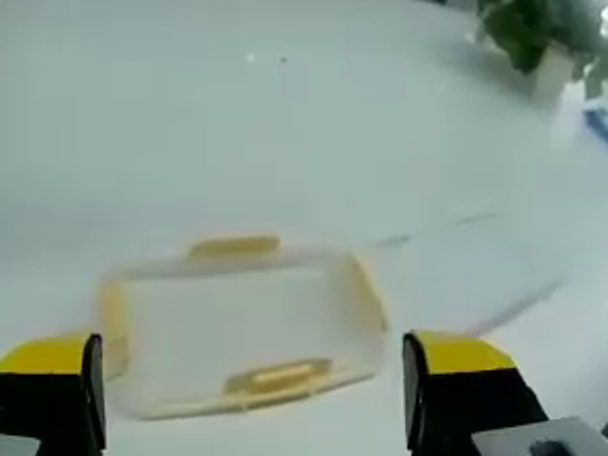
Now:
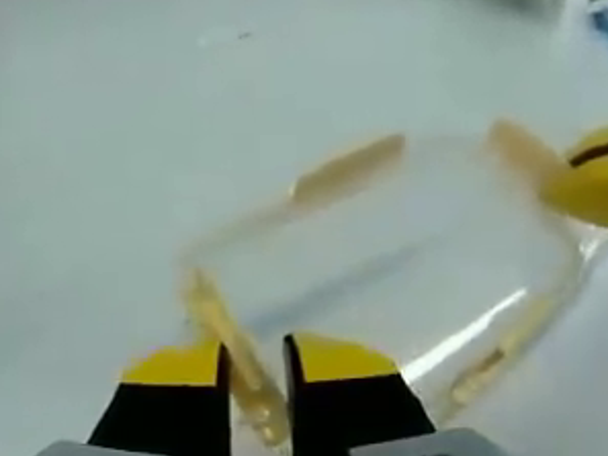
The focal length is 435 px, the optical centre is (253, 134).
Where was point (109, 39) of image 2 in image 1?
[165, 35]
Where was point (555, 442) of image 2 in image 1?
hidden
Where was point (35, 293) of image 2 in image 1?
[81, 205]
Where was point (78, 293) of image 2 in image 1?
[120, 213]
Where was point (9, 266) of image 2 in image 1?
[58, 181]
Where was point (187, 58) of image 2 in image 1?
[232, 66]
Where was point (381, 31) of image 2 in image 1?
[397, 85]
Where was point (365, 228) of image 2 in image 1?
[362, 217]
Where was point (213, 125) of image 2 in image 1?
[250, 120]
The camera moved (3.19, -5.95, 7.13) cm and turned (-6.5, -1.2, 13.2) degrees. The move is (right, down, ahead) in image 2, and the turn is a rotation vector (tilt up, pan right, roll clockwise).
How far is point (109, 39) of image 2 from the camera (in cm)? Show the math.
In image 1: (165, 35)
Lens distortion: too large to triangulate
Depth ≈ 54.1 cm
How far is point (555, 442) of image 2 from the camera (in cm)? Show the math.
In image 1: hidden, so can't triangulate
Depth ≈ 15.6 cm
